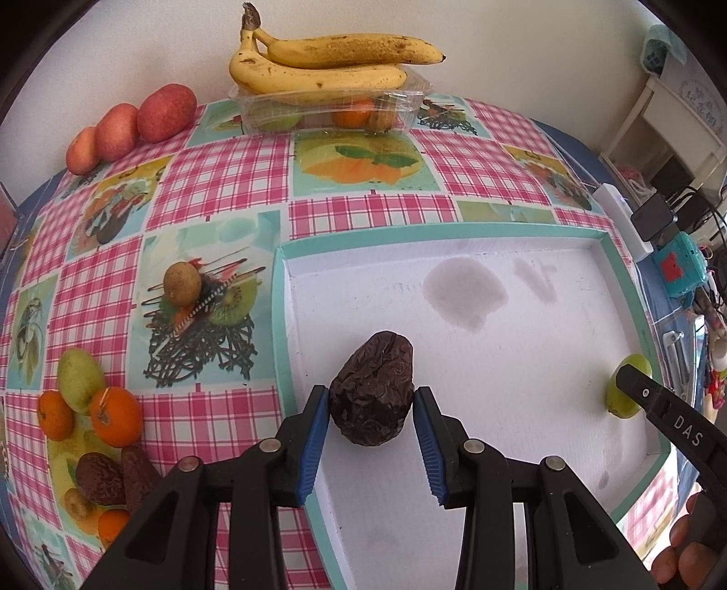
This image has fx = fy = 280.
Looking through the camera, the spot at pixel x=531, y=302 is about 17.3 cm away.
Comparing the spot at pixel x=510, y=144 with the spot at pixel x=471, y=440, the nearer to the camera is the spot at pixel x=471, y=440.
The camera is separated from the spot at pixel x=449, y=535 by 11.4 cm.
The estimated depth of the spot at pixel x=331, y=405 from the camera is 11.2 cm.
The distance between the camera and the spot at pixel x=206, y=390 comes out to 13.1 cm.
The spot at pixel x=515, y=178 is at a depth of 22.1 cm.
